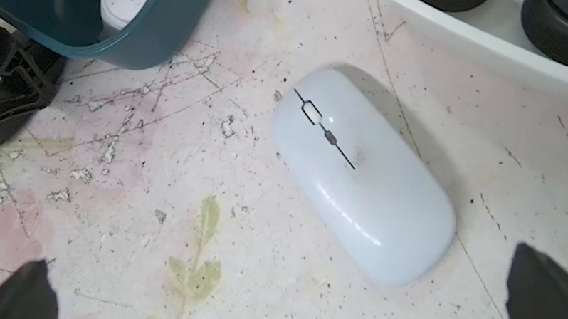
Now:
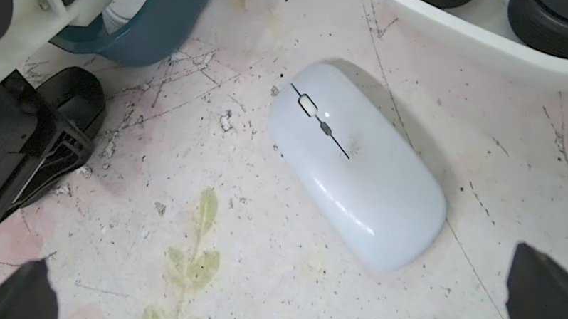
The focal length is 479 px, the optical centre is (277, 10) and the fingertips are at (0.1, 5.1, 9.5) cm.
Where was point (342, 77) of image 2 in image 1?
[347, 82]
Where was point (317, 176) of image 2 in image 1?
[321, 186]
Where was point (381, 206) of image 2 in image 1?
[388, 218]
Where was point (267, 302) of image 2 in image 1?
[269, 316]
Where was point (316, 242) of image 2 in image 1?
[320, 254]
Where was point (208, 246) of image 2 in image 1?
[209, 256]
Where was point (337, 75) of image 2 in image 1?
[342, 81]
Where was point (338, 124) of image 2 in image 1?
[343, 132]
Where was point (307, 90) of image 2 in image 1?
[311, 97]
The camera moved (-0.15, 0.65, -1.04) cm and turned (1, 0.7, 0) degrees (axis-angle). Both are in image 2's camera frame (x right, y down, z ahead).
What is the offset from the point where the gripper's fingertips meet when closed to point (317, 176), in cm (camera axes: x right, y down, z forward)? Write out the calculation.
In image 1: (321, 186)
Lens distortion: small
With the camera's turn undone = (321, 186) rotated by (-1, -0.7, 0) degrees = (315, 195)
Disparity in y = 195 - 176 = 19 px
Pixels from centre = 195 - 10 = 185 px
Depth = (focal length * move down - pixels from centre * move ahead) / disparity = (479 * 0.65 - 185 * (-1.04)) / 19 = (311.35 - (-192.4)) / 19 = 503.75 / 19 = 26.5 cm
Right of the camera: about 2.2 cm
Down from the camera: about 8.6 cm
From the fingertips = (right, down, depth) - fingertips = (2.2, 8.6, 26.5) - (0.1, 5.1, 9.5) = (2.1, 3.5, 17.0) cm
Between the fingers? no
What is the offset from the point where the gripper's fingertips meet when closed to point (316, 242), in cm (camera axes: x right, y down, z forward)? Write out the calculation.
In image 1: (320, 254)
Lens distortion: small
With the camera's turn undone = (320, 254) rotated by (-1, -0.7, 0) degrees = (314, 264)
Disparity in y = 264 - 242 = 22 px
Pixels from centre = 264 - 10 = 254 px
Depth = (focal length * move down - pixels from centre * move ahead) / disparity = (479 * 0.65 - 254 * (-1.04)) / 22 = (311.35 - (-264.16)) / 22 = 575.51 / 22 = 26.2 cm
Right of the camera: about 2.1 cm
Down from the camera: about 11.8 cm
From the fingertips = (right, down, depth) - fingertips = (2.1, 11.8, 26.2) - (0.1, 5.1, 9.5) = (2.0, 6.7, 16.7) cm
Between the fingers? no
